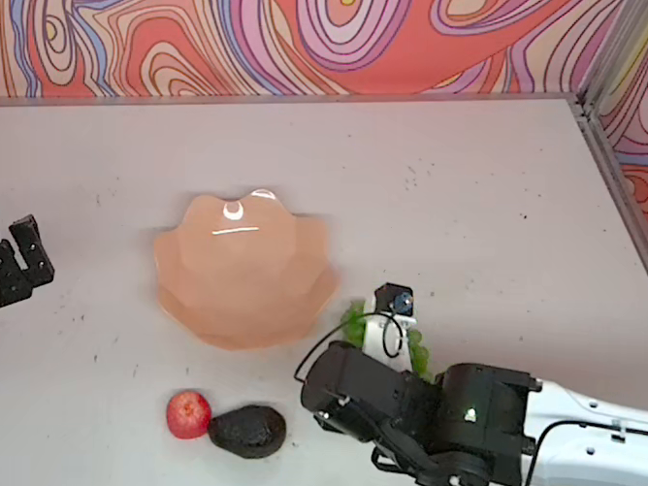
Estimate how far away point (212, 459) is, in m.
0.840
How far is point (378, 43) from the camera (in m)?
1.207
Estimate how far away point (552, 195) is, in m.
1.112
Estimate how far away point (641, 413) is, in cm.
48.9
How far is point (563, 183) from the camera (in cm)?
113.1
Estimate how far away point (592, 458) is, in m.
0.478
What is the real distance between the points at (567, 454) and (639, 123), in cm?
85.1
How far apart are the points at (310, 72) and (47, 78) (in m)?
0.462
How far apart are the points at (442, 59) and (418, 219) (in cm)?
30.6
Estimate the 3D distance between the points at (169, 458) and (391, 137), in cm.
63.5
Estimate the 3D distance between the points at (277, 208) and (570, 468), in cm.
59.2
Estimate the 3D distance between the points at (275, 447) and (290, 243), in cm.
28.8
